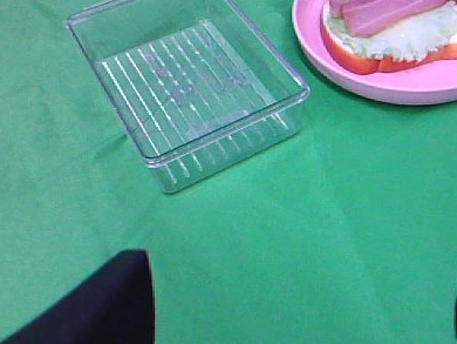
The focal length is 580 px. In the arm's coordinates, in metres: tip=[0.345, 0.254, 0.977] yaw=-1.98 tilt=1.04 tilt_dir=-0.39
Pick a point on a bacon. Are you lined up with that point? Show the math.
Bacon: at (376, 7)
Going straight down, the gripper lands: below the picture
Error right in the picture ~ 0.066 m
Error up in the picture ~ 0.365 m
Picture right, in the arm's axes = (cos(yaw), sin(yaw)) = (cos(-1.98), sin(-1.98)) = (-0.398, -0.917)
Picture up, in the arm's axes = (-sin(yaw), cos(yaw)) = (0.917, -0.398)
Move = error right * picture right + error up * picture up = 0.066 * (-0.398, -0.917) + 0.365 * (0.917, -0.398) = (0.308, -0.206) m
New position = tip + move = (0.345, 0.254) + (0.308, -0.206) = (0.653, 0.048) m
Length of the move = sqrt(0.308**2 + (-0.206)**2) = 0.371 m
Lined up (within 0.02 m)? 0.371 >= 0.02, so no
